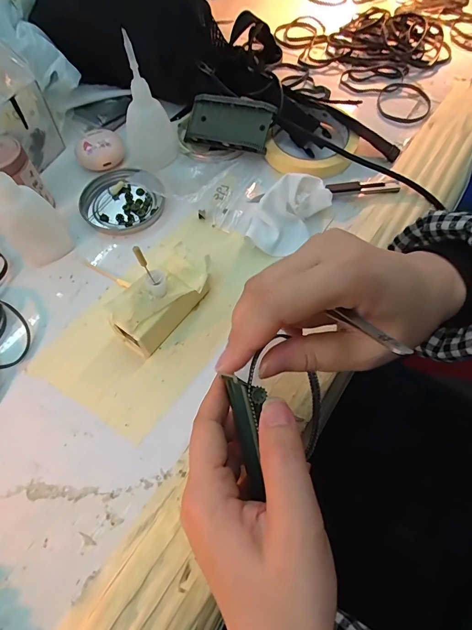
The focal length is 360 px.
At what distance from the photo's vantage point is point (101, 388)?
264 millimetres

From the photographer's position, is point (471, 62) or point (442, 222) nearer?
point (442, 222)

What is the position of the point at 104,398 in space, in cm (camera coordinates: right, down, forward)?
(-9.5, 6.0, 26.1)

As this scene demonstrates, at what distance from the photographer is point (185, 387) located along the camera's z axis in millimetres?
268

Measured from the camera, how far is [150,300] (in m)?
0.261

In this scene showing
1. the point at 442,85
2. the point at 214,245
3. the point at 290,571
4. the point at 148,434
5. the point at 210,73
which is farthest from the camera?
the point at 442,85

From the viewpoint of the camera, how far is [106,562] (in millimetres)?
215

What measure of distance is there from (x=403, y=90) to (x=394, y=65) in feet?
0.155

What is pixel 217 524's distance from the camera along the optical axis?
0.527 ft

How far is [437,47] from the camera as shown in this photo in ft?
1.532

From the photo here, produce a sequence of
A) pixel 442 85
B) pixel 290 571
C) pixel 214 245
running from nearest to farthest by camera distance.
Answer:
1. pixel 290 571
2. pixel 214 245
3. pixel 442 85

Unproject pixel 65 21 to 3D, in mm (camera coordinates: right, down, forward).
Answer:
(-175, -301, 371)

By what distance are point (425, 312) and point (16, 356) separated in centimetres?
28.2

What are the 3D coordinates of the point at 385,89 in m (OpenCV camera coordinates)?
(0.180, -0.272, 0.435)

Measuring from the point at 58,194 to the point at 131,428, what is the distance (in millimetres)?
247

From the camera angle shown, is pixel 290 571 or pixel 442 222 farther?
pixel 442 222

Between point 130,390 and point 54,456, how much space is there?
64mm

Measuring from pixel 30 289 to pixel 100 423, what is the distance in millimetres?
138

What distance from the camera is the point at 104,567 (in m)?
0.214

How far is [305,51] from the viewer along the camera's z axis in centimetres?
47.4

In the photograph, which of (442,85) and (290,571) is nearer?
(290,571)

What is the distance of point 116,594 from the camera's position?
0.204 meters

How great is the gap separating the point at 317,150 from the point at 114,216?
217 millimetres
